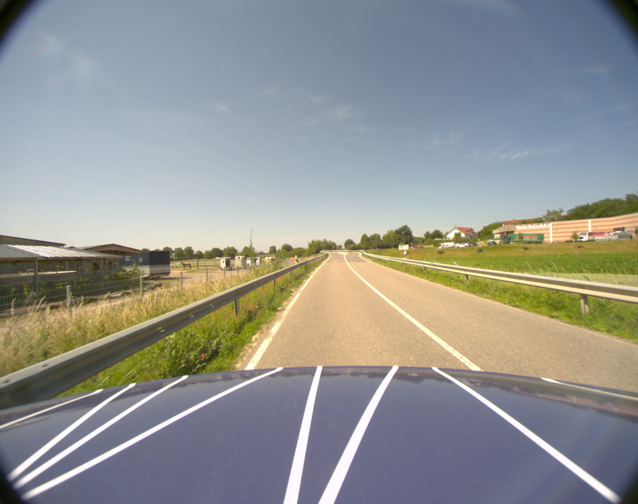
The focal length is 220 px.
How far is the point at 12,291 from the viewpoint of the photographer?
12416 mm

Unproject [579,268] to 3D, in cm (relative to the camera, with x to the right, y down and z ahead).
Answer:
(2650, 144, 2289)

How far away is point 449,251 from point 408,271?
6458 centimetres

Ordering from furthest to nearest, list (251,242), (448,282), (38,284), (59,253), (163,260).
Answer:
(163,260) > (251,242) > (59,253) > (38,284) > (448,282)

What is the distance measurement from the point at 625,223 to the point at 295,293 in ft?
316

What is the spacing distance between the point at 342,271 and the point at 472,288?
10.1 meters

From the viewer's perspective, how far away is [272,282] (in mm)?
8750

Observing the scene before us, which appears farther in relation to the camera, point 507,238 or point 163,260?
point 507,238

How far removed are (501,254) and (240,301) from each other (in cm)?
7558

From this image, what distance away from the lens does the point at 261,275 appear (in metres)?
16.1

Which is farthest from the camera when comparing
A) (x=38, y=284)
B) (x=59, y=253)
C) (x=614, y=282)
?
(x=59, y=253)

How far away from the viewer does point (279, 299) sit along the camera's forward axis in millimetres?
7209

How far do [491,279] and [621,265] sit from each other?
32.1m

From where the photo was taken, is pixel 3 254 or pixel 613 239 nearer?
pixel 3 254

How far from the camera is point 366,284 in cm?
1074

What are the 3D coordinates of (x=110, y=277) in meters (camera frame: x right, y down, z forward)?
(-17.68, 1.91, 18.90)

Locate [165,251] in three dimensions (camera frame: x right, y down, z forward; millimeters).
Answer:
(-19960, -329, 28852)

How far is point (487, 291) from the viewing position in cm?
780

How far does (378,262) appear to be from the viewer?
24.9 m

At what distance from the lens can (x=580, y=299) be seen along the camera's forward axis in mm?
4686

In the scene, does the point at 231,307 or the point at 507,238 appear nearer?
the point at 231,307

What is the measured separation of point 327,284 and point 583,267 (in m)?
29.9

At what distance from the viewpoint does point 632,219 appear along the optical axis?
5693 cm
